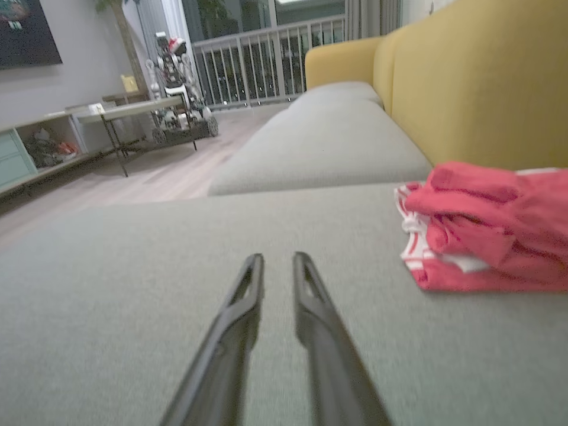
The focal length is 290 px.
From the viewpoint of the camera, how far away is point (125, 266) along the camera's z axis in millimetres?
346

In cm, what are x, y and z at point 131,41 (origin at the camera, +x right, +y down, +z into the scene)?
(-165.0, -186.1, 320.3)

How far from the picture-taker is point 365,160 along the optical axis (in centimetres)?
69.3

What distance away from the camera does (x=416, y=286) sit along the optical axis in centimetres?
25.5

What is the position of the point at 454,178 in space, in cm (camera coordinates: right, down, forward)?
(16.3, -3.3, 28.5)

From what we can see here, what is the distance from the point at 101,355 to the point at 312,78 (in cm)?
294.2

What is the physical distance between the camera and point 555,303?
223mm

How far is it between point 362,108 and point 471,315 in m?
1.161

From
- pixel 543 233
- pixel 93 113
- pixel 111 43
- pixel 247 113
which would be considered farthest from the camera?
pixel 247 113

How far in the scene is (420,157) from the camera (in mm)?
711

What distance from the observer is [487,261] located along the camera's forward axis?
8.84 inches

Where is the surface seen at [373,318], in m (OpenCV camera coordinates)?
(0.072, 0.085, 0.232)

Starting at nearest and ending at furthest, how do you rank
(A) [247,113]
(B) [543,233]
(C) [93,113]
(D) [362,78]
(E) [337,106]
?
(B) [543,233]
(E) [337,106]
(C) [93,113]
(D) [362,78]
(A) [247,113]

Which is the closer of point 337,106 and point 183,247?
point 183,247

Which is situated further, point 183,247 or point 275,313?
point 183,247

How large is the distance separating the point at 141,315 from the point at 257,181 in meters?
0.480

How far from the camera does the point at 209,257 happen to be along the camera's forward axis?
1.102 feet

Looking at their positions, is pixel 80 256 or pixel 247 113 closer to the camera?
pixel 80 256

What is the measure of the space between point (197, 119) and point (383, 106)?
2017 millimetres

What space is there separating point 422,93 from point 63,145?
2.689 metres

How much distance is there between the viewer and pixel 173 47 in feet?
10.082

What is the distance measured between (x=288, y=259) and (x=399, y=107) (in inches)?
46.58

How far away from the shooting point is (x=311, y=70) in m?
2.776
